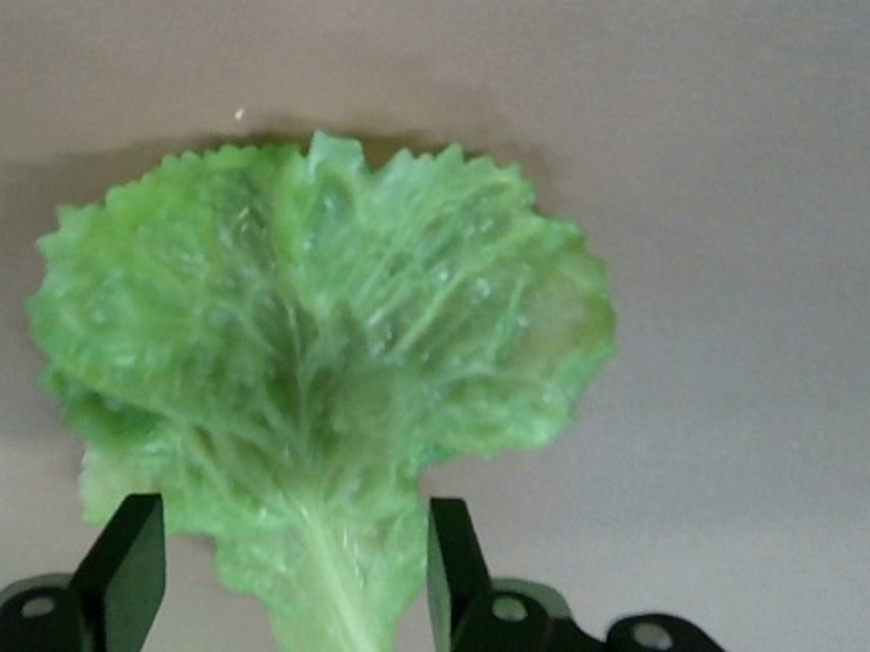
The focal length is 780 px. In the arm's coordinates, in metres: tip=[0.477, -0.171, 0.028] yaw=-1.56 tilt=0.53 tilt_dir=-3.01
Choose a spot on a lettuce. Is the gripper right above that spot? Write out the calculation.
Lettuce: pixel (280, 327)
Spot straight below the gripper: (299, 538)
Gap right in the image: about 0.000 m
Gap up in the image: about 0.050 m
Image right, in the arm's axes = (cos(yaw), sin(yaw)) = (cos(-1.56), sin(-1.56)) = (0.011, -1.000)
Image up, in the arm's axes = (-sin(yaw), cos(yaw)) = (1.000, 0.011)
Move = gap right * image right + gap up * image up = 0.000 * (0.011, -1.000) + 0.050 * (1.000, 0.011) = (0.050, 0.001) m
New position = tip + move = (0.477, -0.171) + (0.050, 0.001) = (0.527, -0.170) m
Length of the move = sqrt(0.050^2 + 0.001^2) = 0.050 m
Lined up (within 0.02 m)? 0.050 >= 0.02, so no
